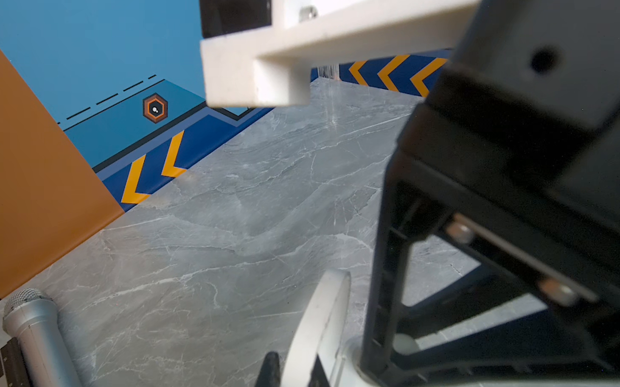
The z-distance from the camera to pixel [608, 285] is 5.2 cm.
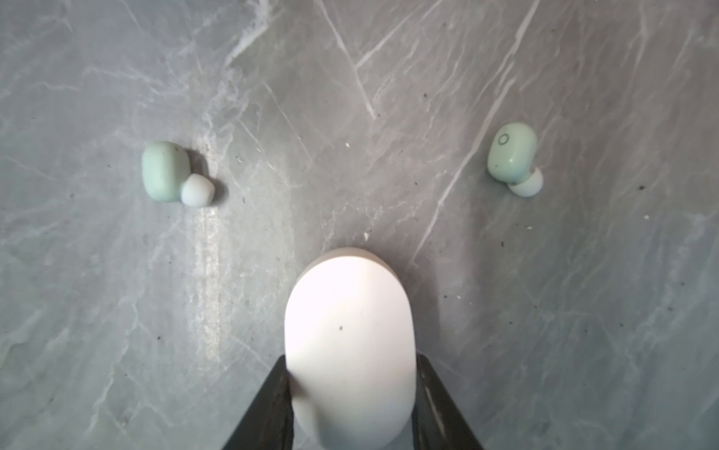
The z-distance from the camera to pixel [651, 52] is 11.6 cm.
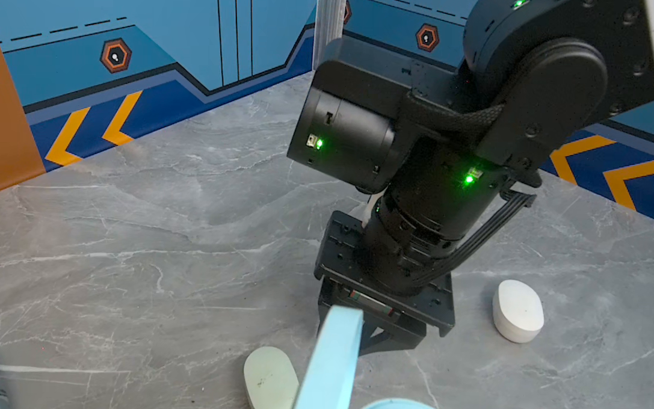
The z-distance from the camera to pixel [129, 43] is 55.9 cm.
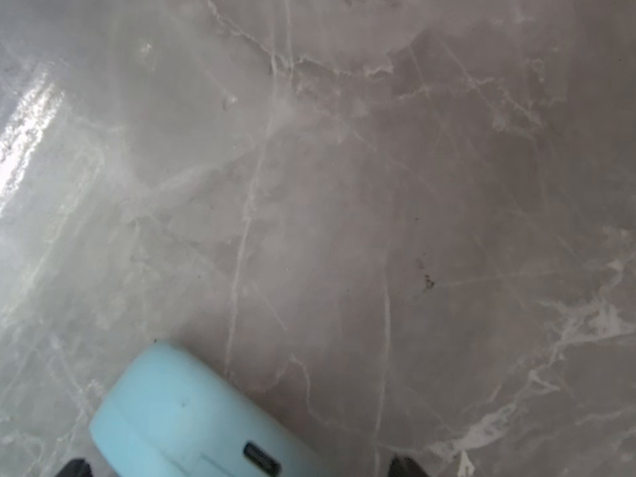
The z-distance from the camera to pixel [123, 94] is 11.6 cm.
